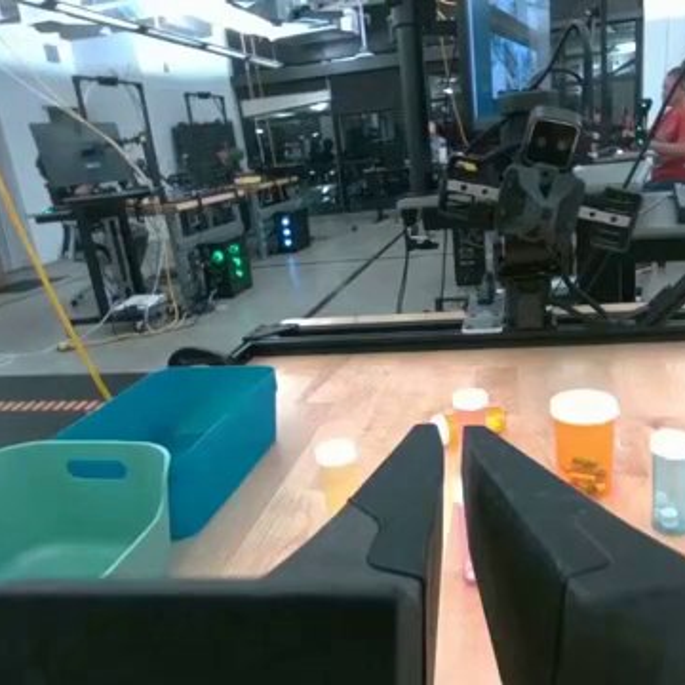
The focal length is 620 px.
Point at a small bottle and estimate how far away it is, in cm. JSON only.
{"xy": [672, 444], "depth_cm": 37.2}
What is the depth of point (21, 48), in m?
5.216
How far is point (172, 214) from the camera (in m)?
4.550
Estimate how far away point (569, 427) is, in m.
0.414
